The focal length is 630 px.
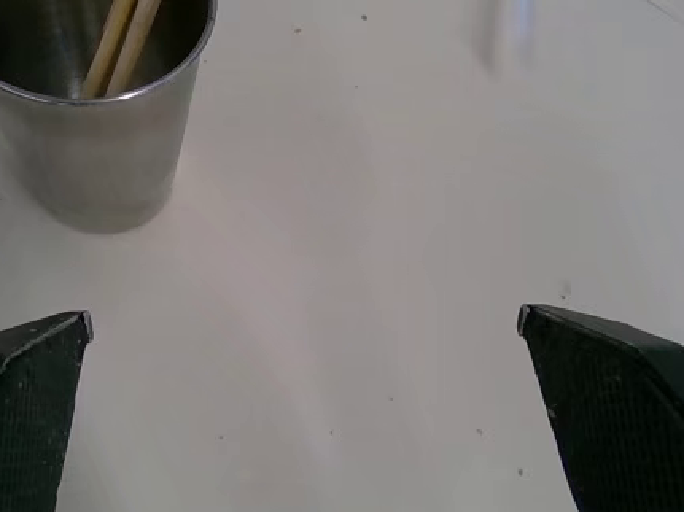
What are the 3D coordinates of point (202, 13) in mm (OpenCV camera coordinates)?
(-36, -62, 160)

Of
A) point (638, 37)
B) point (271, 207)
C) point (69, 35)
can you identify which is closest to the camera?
point (69, 35)

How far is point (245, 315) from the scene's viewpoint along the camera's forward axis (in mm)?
217

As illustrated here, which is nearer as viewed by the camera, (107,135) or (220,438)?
(107,135)

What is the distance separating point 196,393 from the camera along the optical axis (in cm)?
20.3

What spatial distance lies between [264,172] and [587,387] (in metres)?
0.17

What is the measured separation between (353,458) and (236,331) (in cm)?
5.8

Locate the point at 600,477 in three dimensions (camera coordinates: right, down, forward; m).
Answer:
(0.033, 0.029, 0.083)

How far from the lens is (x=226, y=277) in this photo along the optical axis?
0.22 metres

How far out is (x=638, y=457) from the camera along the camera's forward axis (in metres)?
0.07

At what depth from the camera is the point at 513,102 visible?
0.916 feet

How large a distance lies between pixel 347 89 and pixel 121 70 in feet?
0.36

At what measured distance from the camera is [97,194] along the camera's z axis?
0.614 feet

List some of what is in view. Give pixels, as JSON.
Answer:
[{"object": "small grey metal cup", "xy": [72, 86]}]

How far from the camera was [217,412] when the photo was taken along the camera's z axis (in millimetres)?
202

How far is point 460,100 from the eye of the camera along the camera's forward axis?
273mm

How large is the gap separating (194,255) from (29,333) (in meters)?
0.14

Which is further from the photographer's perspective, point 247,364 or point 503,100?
point 503,100
